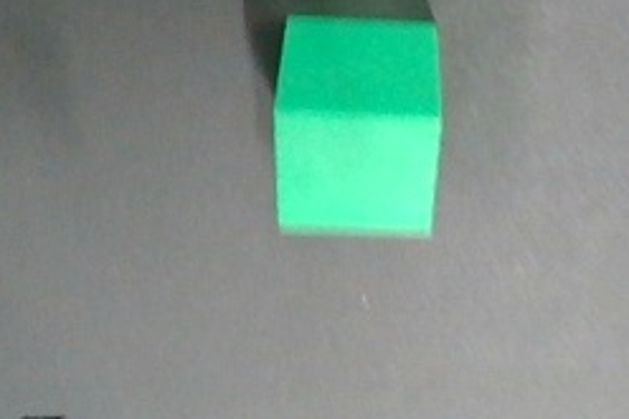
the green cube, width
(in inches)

1.3 in.

